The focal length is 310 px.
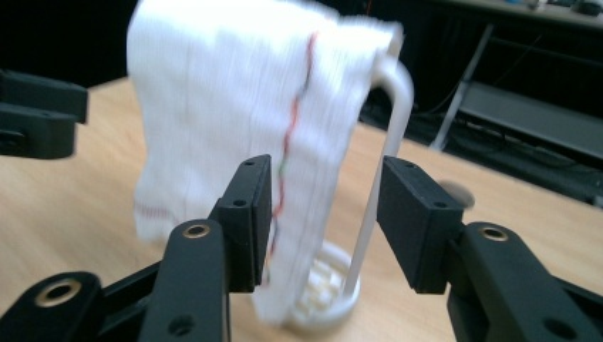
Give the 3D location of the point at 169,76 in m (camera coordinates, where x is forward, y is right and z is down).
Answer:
(0.175, -0.074, -0.054)

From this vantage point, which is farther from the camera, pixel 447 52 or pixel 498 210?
pixel 447 52

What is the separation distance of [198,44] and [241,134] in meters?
0.051

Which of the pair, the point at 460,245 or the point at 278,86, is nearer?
the point at 460,245

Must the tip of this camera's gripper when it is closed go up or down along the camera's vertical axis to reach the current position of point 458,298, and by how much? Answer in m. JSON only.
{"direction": "down", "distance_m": 0.021}

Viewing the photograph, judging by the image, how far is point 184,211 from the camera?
0.206 meters

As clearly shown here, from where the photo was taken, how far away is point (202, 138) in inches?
7.16

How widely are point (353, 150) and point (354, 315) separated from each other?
23.4cm

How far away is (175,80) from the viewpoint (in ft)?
0.572

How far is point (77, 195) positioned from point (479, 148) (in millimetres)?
1823

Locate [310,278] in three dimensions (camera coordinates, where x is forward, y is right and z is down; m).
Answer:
(0.250, 0.009, 0.086)

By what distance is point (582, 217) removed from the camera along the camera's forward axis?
1.177 feet

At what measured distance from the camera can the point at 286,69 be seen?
14.6 cm

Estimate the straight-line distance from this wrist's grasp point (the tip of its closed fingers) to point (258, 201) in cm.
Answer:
3.9

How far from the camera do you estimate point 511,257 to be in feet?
0.200

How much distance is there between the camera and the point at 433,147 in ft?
5.143

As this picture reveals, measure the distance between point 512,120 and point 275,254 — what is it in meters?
1.564

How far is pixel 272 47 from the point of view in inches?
5.74

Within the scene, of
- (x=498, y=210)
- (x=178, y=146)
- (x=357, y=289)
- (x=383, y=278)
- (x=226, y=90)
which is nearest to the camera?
(x=226, y=90)

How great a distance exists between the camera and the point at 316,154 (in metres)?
0.151

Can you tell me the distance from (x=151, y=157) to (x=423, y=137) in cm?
169.9

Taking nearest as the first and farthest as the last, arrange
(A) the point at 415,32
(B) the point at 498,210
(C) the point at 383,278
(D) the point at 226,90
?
1. (D) the point at 226,90
2. (C) the point at 383,278
3. (B) the point at 498,210
4. (A) the point at 415,32

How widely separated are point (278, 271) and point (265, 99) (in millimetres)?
101

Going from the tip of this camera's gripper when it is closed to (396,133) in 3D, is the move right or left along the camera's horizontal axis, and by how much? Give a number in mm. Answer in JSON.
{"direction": "right", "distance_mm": 33}

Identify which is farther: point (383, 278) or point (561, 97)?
point (561, 97)

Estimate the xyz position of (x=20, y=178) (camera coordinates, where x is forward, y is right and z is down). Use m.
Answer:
(0.329, -0.301, 0.007)

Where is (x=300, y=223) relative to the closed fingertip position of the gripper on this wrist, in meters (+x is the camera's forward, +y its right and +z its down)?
(0.056, -0.009, 0.020)
